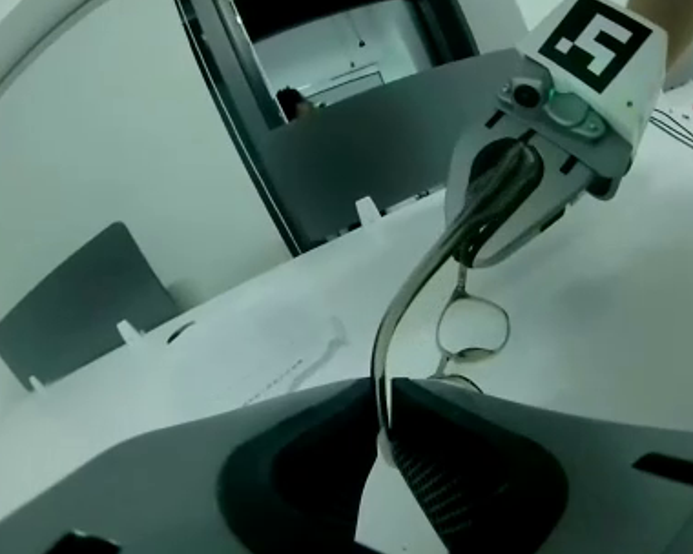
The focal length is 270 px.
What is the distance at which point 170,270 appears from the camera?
77.7 cm

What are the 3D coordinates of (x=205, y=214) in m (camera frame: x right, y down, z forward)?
(-0.402, -0.170, 0.735)

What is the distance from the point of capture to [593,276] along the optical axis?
18.3 centimetres

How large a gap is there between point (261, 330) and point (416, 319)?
8.50 inches

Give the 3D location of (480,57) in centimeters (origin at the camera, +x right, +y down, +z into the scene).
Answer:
(29.2, -49.4, 46.0)

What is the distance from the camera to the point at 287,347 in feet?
1.01

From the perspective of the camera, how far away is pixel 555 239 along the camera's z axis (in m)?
0.25

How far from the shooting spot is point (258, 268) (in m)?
0.81

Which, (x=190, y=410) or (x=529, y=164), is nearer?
(x=529, y=164)

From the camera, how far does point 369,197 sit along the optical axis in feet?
1.84

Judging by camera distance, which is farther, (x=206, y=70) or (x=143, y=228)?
(x=143, y=228)

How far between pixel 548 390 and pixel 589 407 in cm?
2.7

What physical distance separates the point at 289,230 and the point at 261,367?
1.785ft

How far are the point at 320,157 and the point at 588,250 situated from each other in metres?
0.48

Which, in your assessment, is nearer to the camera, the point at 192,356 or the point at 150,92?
the point at 192,356

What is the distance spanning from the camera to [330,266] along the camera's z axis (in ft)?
1.53

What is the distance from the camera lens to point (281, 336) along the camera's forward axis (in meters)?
0.34
